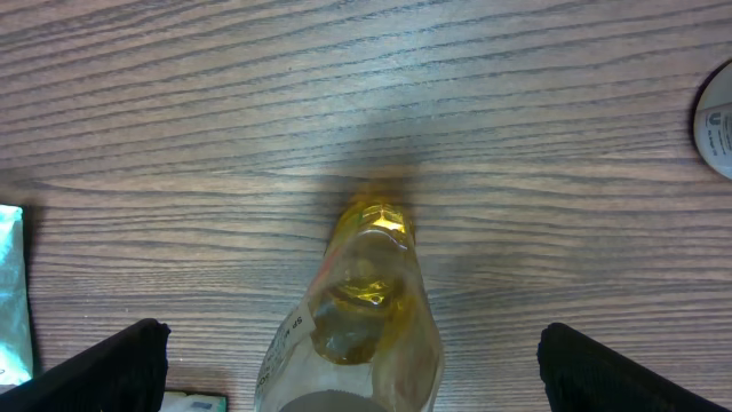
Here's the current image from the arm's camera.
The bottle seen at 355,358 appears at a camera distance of 7.7 centimeters.
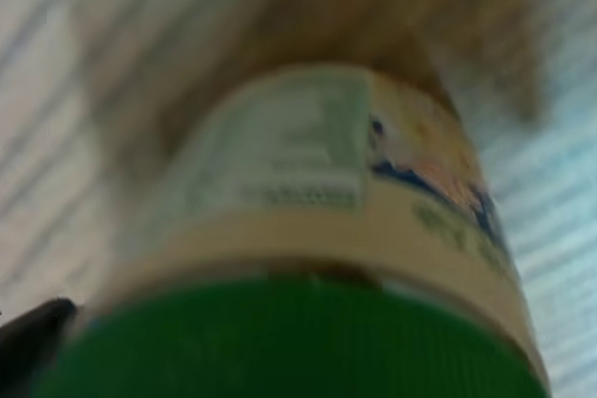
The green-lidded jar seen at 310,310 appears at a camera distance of 5.5 centimeters.
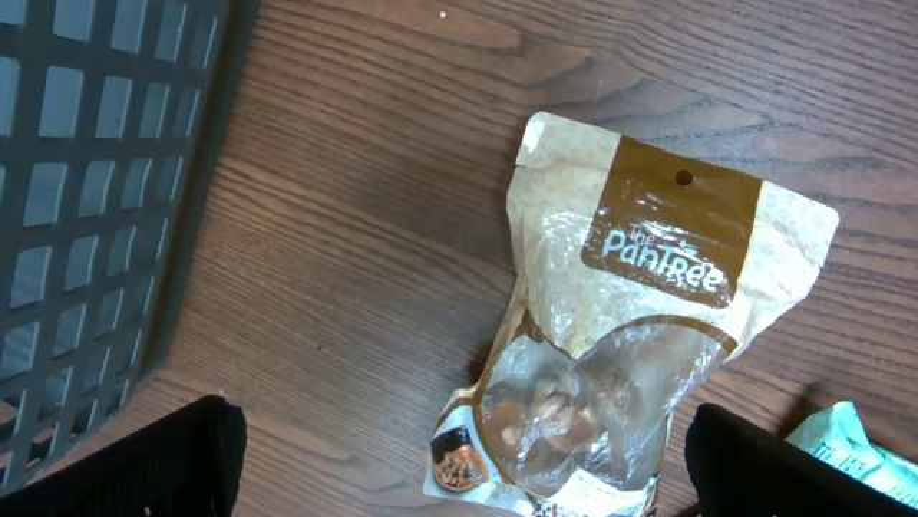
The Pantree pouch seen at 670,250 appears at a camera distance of 21.2 centimeters.
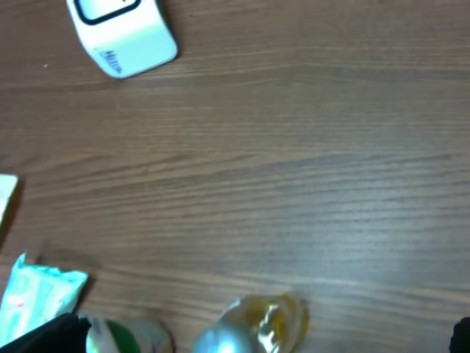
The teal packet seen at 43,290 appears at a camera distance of 34.6 centimeters.
